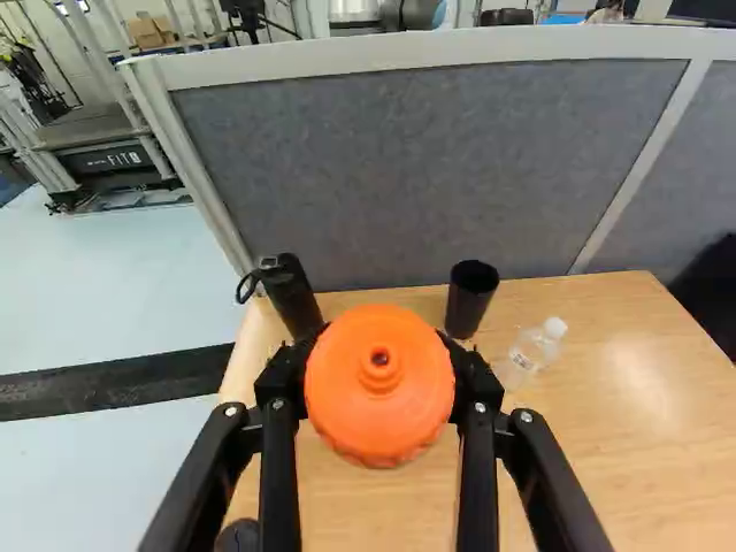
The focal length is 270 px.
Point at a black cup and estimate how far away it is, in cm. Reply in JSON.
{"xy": [474, 278], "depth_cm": 56.4}
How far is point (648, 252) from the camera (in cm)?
72.1
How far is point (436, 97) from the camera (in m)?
0.440
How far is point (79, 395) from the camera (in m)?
1.313
